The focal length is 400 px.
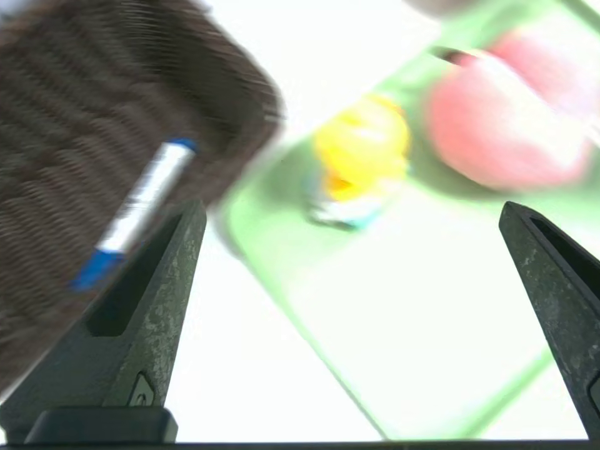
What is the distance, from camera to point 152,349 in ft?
0.270

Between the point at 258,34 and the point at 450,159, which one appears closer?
the point at 450,159

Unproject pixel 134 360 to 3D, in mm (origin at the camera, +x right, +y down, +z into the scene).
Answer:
(-30, 24, 73)

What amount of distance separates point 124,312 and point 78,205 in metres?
0.322

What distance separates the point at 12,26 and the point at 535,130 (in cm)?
36.6

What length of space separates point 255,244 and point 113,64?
19.5 cm

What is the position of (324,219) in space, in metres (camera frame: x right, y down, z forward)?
(0.021, -0.004, 0.341)

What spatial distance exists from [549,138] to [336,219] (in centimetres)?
16.0

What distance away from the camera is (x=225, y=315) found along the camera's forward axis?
335 mm

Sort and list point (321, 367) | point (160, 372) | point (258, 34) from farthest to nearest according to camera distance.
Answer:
point (258, 34), point (321, 367), point (160, 372)

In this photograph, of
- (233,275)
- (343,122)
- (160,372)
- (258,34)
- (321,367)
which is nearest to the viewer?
(160,372)

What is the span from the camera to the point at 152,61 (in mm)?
353

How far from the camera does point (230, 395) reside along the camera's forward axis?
0.318m

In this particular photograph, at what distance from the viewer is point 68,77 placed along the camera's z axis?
13.05 inches

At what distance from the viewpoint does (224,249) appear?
0.348m

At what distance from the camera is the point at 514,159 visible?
0.888 ft

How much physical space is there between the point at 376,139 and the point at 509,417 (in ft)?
0.755

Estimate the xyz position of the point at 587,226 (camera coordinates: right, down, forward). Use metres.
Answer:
(0.235, 0.001, 0.316)

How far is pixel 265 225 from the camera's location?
0.348 metres

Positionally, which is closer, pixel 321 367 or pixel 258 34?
pixel 321 367

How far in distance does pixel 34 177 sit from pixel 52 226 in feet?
0.165

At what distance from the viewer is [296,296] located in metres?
0.329

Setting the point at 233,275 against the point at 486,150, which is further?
the point at 233,275
